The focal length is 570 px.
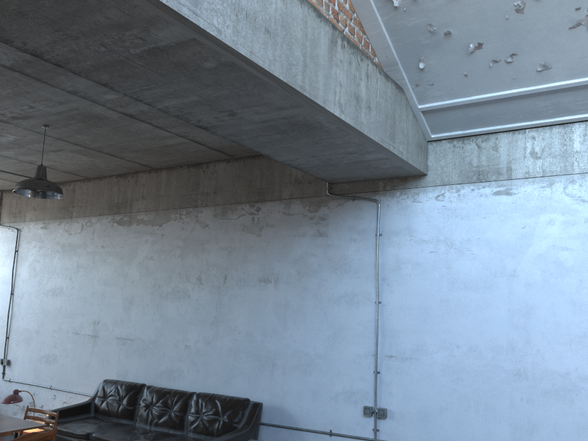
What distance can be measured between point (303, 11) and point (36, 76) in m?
2.46

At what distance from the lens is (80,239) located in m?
8.49

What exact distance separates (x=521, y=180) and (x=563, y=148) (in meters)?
0.44

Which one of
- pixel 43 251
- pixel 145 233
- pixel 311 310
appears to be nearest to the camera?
pixel 311 310

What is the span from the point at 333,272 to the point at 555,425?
253 cm

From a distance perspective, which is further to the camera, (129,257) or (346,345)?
(129,257)

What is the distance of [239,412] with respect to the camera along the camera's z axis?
20.0ft

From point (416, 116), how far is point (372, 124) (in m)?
1.06

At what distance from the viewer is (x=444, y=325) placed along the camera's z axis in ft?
17.8

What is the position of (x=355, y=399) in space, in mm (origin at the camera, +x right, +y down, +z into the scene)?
(625, 1826, 5780)

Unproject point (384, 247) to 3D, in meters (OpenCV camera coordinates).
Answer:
(0.94, 0.28, 5.86)

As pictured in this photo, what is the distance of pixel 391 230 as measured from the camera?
19.2 ft

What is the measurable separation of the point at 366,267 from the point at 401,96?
1.80m

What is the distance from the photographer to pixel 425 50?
487 cm

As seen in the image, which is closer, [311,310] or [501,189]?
[501,189]

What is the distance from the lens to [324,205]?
20.8 feet

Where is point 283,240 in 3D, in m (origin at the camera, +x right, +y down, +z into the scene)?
(-0.12, 0.24, 6.55)

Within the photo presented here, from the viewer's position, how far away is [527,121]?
5241 mm

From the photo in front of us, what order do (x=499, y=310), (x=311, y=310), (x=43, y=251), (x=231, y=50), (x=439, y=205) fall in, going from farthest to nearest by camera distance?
(x=43, y=251) > (x=311, y=310) > (x=439, y=205) > (x=499, y=310) > (x=231, y=50)

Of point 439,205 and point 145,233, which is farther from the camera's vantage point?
point 145,233

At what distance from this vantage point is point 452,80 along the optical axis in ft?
16.6

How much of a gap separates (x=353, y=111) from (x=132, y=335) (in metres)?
4.81

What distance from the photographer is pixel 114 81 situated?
3617 millimetres
